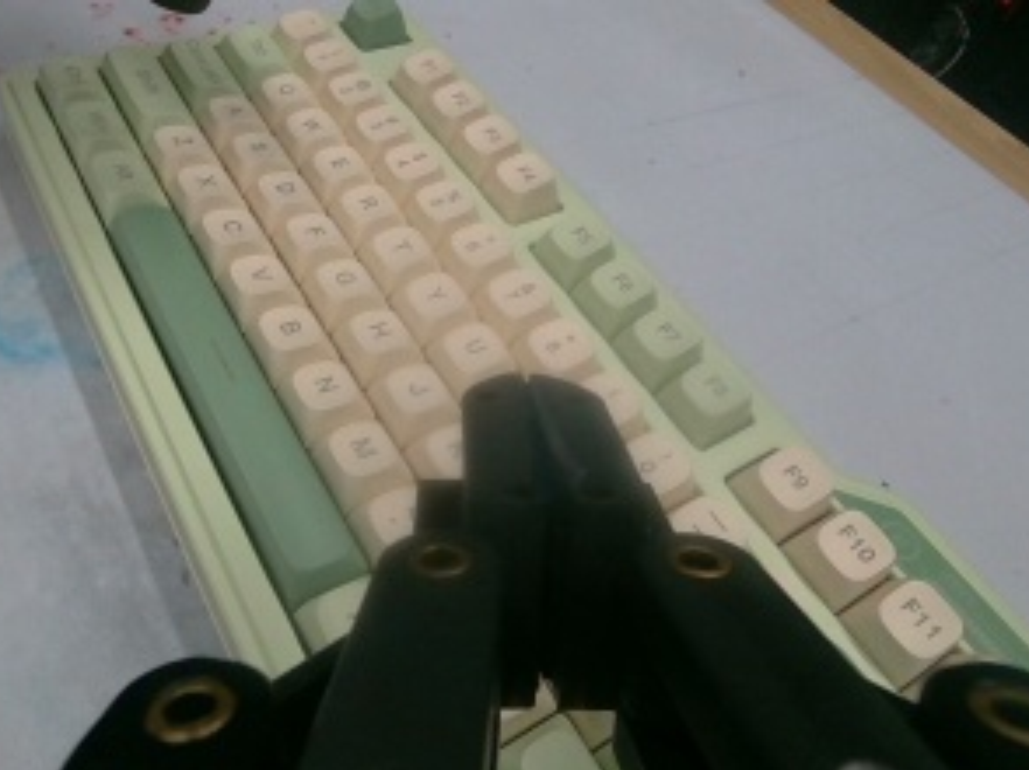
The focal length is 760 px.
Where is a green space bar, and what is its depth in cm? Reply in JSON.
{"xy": [288, 509], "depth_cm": 15.7}
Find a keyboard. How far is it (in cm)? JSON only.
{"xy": [337, 253], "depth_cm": 20.1}
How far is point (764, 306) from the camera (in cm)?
26.9
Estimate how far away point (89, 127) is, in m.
0.213
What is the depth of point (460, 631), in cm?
6.4
